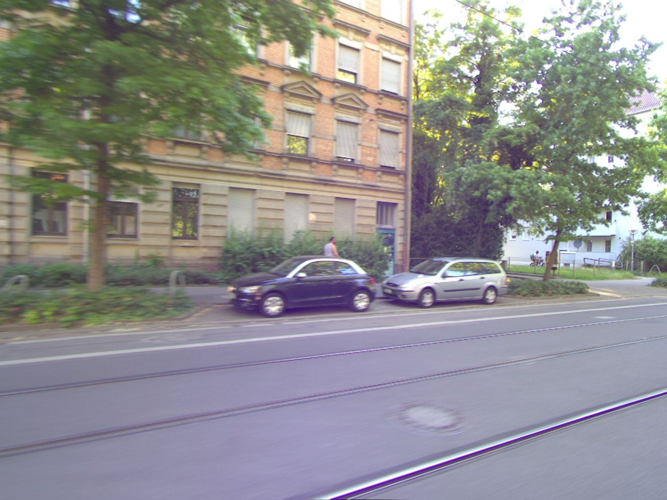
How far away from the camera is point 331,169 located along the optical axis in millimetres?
18133

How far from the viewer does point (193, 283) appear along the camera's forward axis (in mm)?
13957

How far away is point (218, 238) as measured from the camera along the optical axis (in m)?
15.9

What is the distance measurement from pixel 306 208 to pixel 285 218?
1014mm

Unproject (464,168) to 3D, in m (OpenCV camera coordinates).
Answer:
(5.37, -3.22, 16.53)

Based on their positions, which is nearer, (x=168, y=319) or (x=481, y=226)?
(x=168, y=319)

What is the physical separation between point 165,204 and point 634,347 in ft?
46.9

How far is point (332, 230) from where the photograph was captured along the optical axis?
16975 millimetres

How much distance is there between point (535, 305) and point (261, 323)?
8273 mm

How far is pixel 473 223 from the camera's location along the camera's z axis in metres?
23.2

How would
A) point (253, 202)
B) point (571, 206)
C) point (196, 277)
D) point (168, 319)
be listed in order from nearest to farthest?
point (168, 319), point (196, 277), point (253, 202), point (571, 206)

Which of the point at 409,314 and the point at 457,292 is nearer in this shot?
the point at 409,314

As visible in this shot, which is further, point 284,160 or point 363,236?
point 363,236

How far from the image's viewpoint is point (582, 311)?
10.5 meters

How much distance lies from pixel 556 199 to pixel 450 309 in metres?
7.35

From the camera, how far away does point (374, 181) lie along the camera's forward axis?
1918cm

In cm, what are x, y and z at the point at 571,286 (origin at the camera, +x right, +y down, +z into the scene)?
(1017, 148, 1688)

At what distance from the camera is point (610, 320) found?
892 centimetres

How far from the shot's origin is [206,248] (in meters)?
15.8

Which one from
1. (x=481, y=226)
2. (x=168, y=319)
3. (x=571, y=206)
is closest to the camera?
(x=168, y=319)

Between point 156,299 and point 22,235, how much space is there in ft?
23.1

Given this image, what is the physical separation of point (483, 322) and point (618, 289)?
13652mm

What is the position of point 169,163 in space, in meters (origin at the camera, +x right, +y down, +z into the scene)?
(-5.85, -2.96, 15.16)
